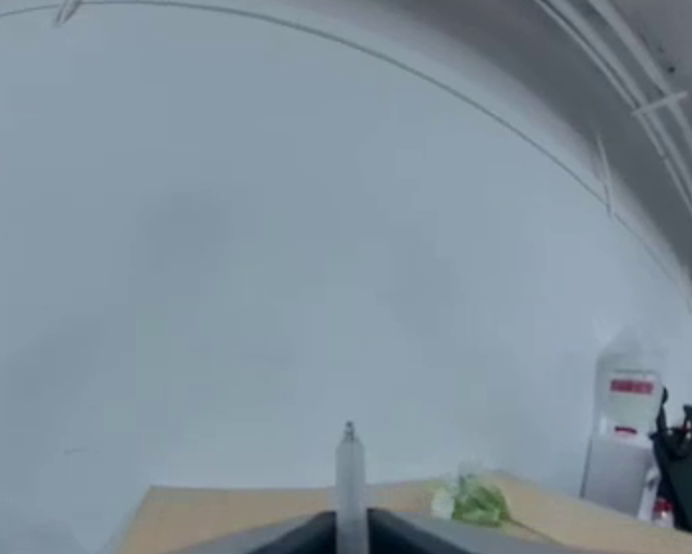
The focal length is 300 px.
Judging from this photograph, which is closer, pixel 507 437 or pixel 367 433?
pixel 367 433

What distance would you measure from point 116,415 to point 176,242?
0.40 meters

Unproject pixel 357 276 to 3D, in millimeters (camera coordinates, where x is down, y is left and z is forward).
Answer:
(-3, -30, 769)

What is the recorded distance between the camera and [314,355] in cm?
67.1

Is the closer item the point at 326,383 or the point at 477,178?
the point at 326,383

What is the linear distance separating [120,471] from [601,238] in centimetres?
219.0

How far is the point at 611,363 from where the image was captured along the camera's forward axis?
3.563ft

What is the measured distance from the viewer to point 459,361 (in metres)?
0.82

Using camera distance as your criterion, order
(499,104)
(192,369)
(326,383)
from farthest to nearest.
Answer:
(499,104), (326,383), (192,369)

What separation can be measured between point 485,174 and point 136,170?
108.5 cm

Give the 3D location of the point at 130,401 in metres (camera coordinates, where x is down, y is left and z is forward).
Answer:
(0.232, 0.450, 0.499)

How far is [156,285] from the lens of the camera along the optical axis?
58.8cm

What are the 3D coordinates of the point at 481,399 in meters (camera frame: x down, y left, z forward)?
(0.358, -0.423, 0.821)

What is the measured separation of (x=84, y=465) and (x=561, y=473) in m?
1.60

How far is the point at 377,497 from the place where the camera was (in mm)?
550

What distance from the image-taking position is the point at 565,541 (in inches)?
13.47

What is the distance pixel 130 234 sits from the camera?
23.52 inches

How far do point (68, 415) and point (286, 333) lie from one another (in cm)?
51.4

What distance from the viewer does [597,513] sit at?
43.6cm

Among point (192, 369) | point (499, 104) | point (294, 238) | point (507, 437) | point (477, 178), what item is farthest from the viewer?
point (499, 104)

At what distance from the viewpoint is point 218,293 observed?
2.073ft

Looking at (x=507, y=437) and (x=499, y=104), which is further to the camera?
(x=499, y=104)

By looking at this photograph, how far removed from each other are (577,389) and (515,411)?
45.0 cm
